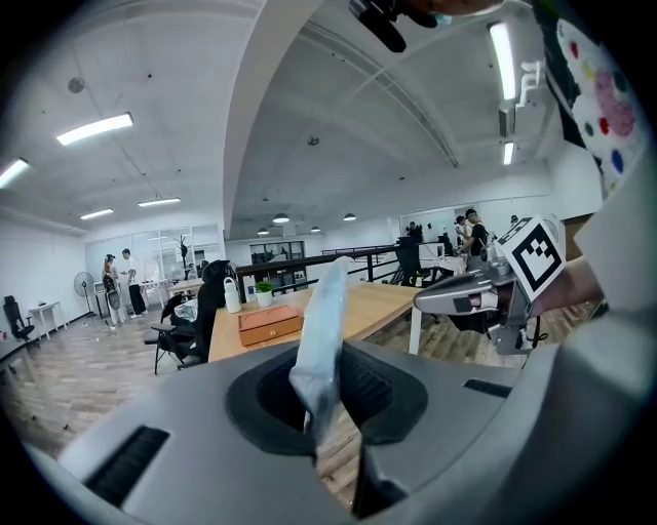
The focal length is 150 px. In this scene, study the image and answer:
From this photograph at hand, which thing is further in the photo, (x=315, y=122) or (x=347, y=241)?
(x=347, y=241)

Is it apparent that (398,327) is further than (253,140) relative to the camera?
No

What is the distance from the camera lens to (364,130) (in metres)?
2.757

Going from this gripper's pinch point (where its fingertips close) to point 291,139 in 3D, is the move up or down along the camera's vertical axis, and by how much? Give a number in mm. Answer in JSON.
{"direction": "up", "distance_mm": 2727}

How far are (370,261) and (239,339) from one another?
183.6cm

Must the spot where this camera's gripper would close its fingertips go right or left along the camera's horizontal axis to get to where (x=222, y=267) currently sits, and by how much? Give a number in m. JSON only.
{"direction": "left", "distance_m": 0.846}

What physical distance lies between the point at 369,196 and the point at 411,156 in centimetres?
246.8

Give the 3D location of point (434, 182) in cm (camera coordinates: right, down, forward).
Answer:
(404.2, -301.0, 470.4)

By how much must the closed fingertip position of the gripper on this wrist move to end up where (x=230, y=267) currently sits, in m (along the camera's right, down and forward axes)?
(-0.831, -0.011, 1.091)

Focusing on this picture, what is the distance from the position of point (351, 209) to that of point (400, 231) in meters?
2.209

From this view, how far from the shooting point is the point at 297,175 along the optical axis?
437.0 cm

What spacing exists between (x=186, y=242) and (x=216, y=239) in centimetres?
98.5

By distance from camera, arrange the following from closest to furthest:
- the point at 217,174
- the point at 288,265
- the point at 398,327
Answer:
the point at 288,265 < the point at 398,327 < the point at 217,174

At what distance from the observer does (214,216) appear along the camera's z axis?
14.646ft

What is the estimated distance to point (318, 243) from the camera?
6354mm

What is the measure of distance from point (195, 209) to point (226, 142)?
4497 mm

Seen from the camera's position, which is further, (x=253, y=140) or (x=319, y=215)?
(x=319, y=215)

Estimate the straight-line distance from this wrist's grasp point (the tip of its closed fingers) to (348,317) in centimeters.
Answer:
64.9

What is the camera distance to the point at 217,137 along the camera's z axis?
7.492 ft

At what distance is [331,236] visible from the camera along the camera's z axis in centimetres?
639.5

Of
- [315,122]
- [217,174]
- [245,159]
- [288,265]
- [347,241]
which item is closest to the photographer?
[288,265]

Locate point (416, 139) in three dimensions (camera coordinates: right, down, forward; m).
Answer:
(2.282, -3.124, 2.993)

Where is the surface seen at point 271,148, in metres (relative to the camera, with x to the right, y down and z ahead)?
(-1.250, -2.603, 2.937)

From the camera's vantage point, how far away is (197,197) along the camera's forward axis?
13.212 ft

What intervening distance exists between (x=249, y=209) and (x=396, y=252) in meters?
5.741

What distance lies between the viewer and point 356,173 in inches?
185.63

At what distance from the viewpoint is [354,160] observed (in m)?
3.953
